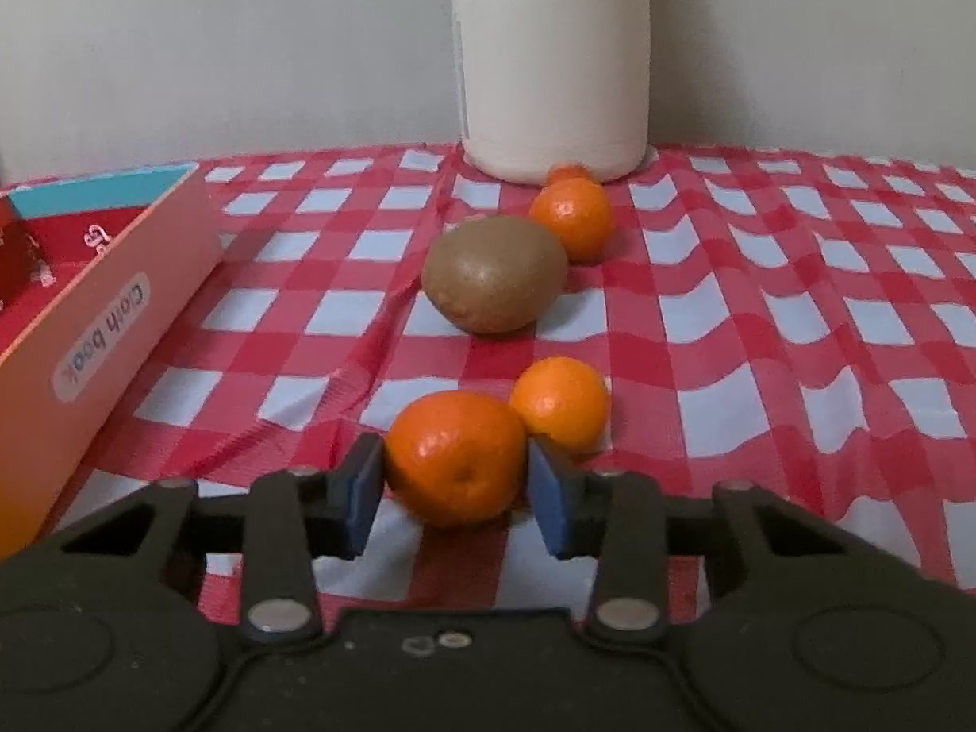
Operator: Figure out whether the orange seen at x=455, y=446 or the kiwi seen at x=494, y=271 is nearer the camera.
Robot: orange
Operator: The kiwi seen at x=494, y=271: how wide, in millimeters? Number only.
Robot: 53
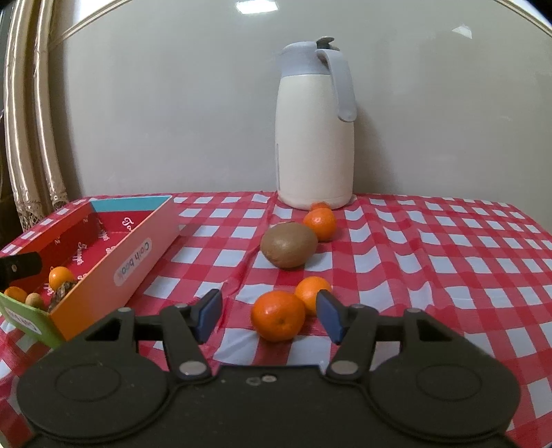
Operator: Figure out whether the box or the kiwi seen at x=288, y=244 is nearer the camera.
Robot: kiwi
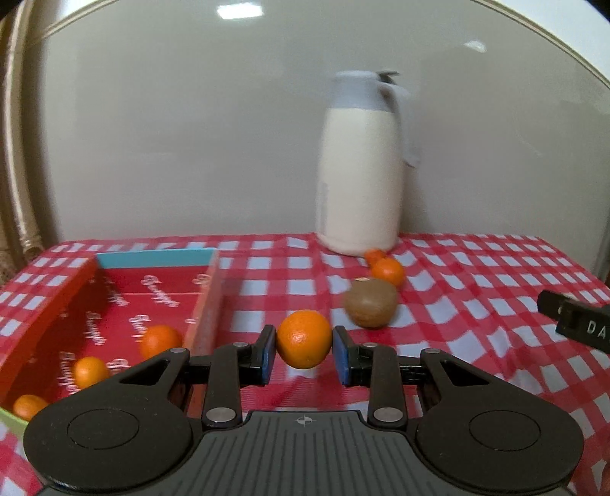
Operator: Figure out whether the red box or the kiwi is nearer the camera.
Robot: kiwi
